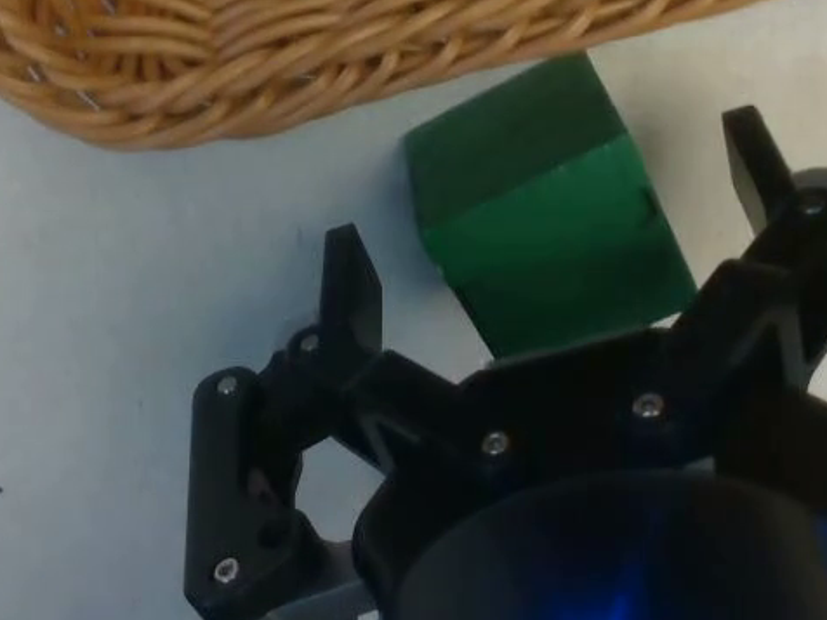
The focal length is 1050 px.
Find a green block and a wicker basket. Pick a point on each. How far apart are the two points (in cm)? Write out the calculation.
Green block: at (549, 230), depth ≈ 22.4 cm
Wicker basket: at (271, 54), depth ≈ 18.4 cm
Offset across the image ≈ 6.0 cm
Depth offset = 22.4 - 18.4 = 4.0 cm
Straight-line distance = sqrt(offset across the image^2 + depth offset^2) = sqrt(6.0^2 + 4.0^2) = 7.2 cm
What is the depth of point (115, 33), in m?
0.190
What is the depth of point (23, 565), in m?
0.352
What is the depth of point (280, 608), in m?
0.152
